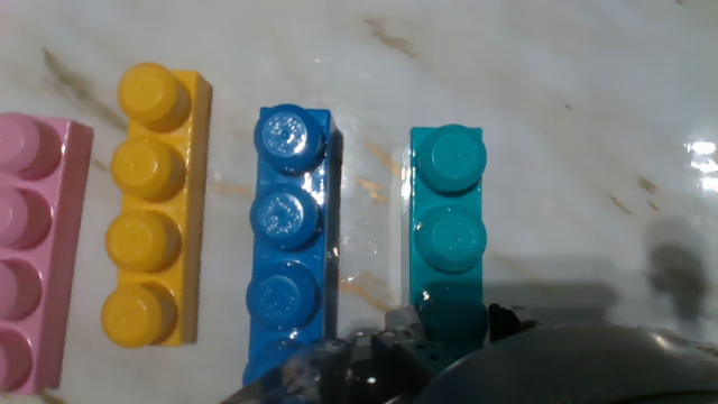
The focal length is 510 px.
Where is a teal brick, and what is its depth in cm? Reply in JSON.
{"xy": [447, 231], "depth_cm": 18.5}
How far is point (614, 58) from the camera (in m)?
0.257
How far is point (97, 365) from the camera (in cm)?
25.3
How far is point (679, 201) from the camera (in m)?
0.254
